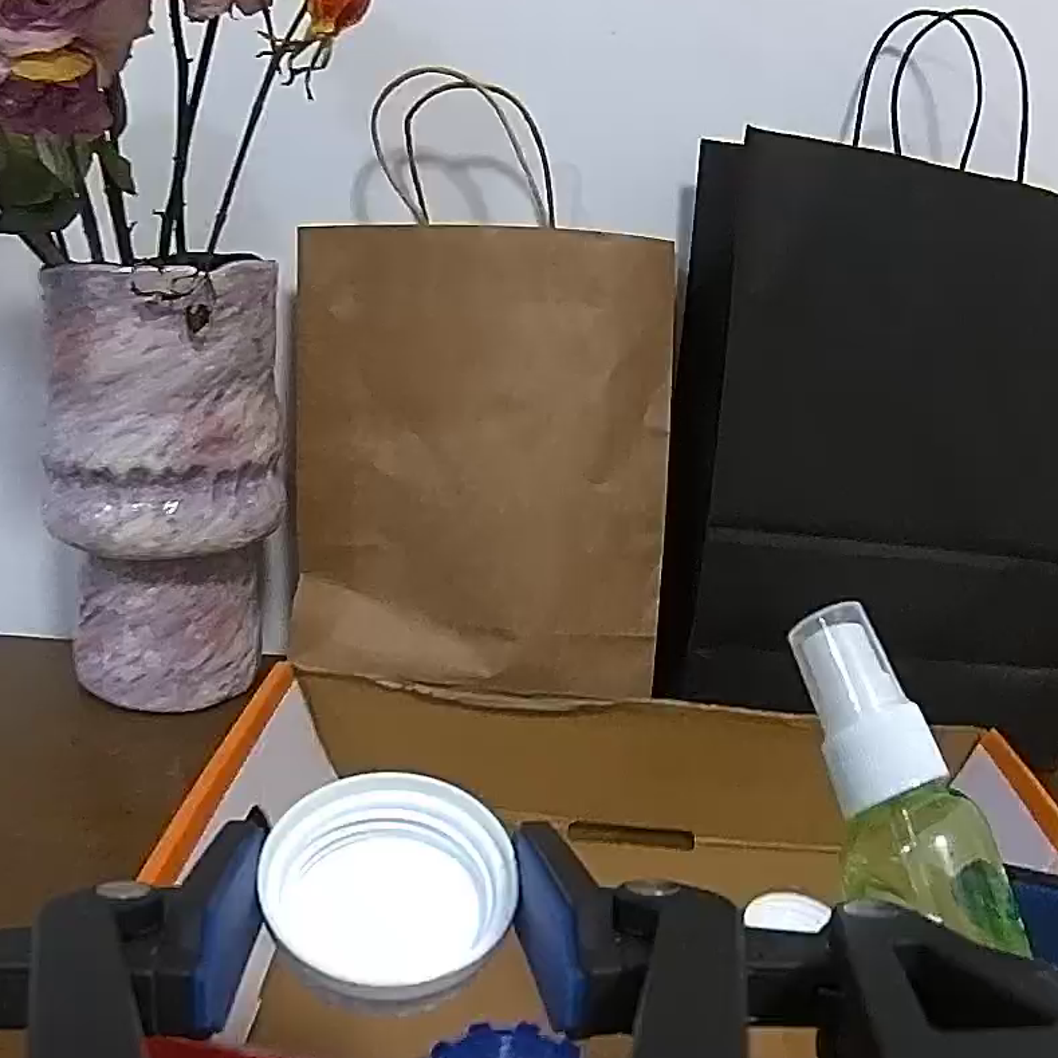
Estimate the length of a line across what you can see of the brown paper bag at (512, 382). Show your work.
Actual span ≈ 20.3 cm
Opposite edges: (295, 371), (668, 391)
Apparent span = sqrt((668 - 295)^2 + (391 - 371)^2) = 374 px
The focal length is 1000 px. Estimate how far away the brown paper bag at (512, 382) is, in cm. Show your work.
Distance = focal length * actual span / apparent span = 1000 * 20.3 / 374 = 54.3 cm
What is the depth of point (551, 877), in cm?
12.6
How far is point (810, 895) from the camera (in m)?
0.40
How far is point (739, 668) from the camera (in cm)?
49.9
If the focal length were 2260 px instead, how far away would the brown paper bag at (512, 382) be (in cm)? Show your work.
Distance = focal length * actual span / apparent span = 2260 * 20.3 / 374 = 122.7 cm
